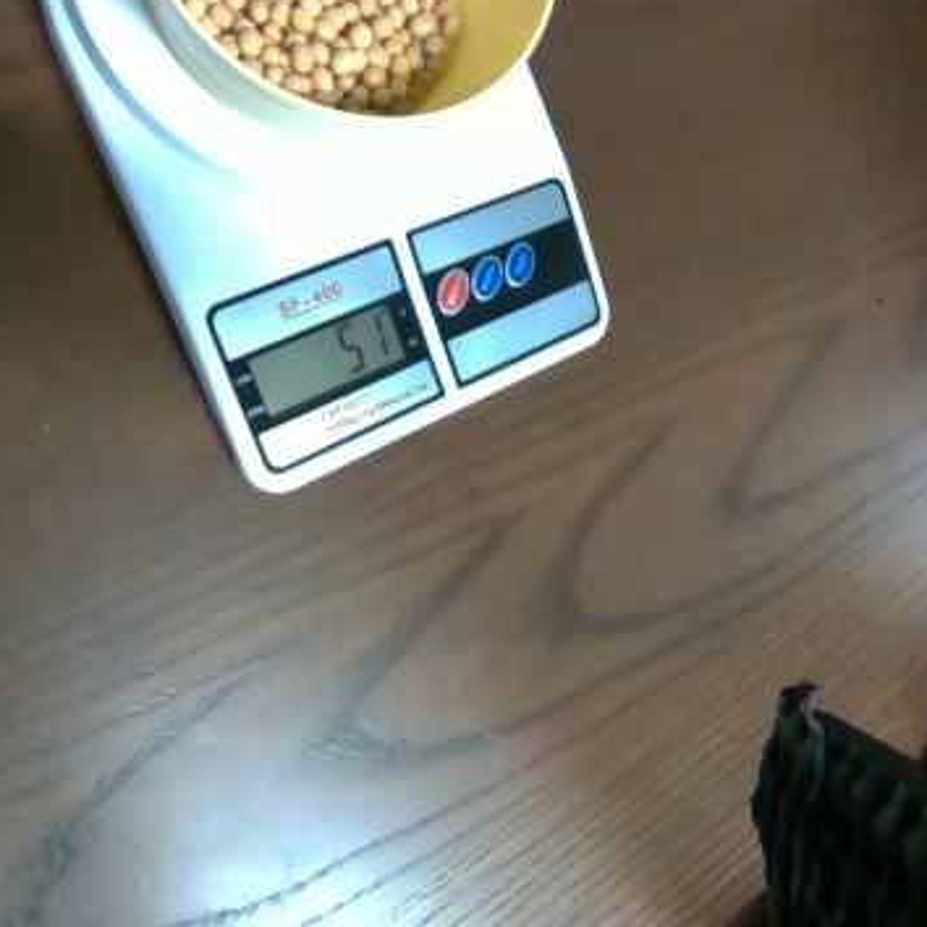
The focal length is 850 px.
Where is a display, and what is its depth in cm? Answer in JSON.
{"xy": [349, 349], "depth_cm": 27.5}
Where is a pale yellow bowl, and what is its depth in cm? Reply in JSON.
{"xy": [501, 35], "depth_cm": 24.6}
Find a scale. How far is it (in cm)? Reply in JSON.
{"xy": [373, 260], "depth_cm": 27.6}
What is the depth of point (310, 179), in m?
0.27
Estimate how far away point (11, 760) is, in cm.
24.8
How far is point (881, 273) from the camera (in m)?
0.40
